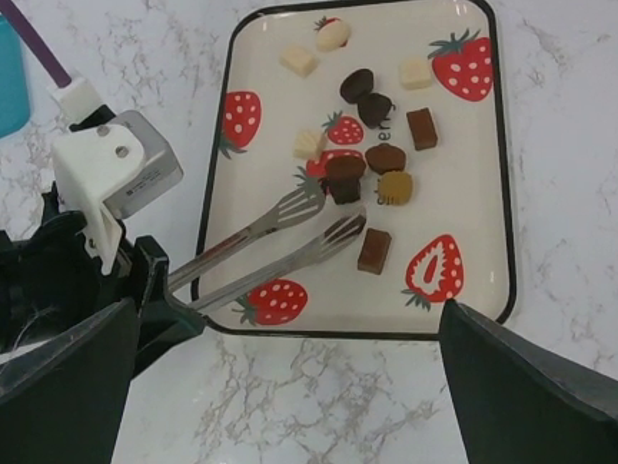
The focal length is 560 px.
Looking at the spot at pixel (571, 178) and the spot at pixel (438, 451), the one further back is the spot at pixel (571, 178).
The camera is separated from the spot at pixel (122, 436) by 17.9 inches.
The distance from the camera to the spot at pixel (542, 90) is 20.3 inches.
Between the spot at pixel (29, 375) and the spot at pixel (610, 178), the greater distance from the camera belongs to the spot at pixel (610, 178).
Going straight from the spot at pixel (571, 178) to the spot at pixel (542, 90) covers 3.6 inches.
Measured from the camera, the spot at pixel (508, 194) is 18.5 inches away.
